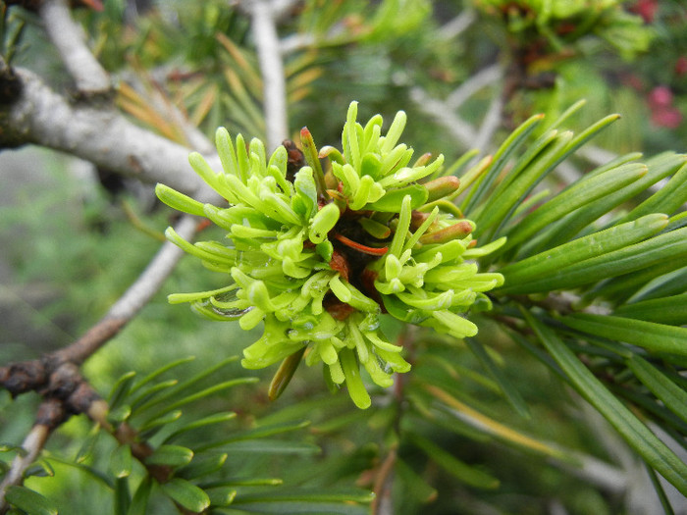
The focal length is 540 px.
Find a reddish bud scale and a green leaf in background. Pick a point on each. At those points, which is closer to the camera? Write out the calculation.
Reddish bud scale: at (361, 246), depth ≈ 7.0 cm
Green leaf in background: at (454, 464), depth ≈ 10.6 cm
Depths: 7.0 < 10.6
Closer to the camera: reddish bud scale
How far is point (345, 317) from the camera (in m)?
0.072
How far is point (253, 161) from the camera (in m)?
0.068
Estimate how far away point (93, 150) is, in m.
0.107
